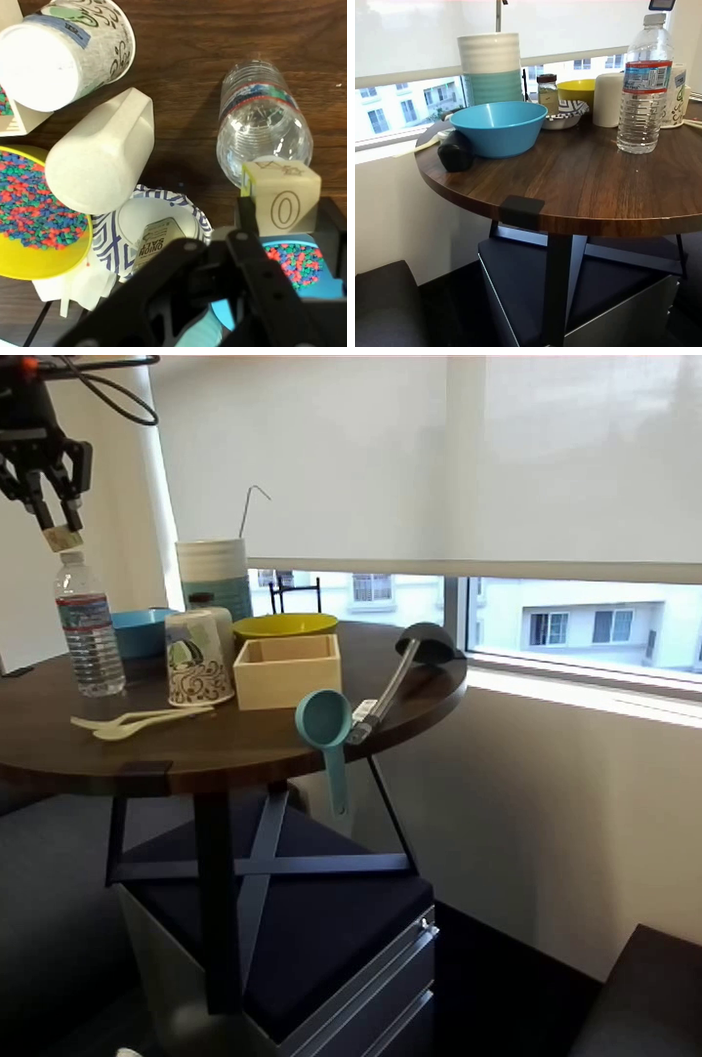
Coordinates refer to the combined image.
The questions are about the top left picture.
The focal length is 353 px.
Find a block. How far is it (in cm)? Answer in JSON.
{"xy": [285, 200], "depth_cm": 15.8}
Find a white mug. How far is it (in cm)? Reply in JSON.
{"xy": [101, 154], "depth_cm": 29.4}
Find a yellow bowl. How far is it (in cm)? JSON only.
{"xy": [7, 212], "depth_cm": 42.7}
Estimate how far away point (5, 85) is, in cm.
25.4
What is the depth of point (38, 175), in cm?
39.5
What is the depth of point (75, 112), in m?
0.386
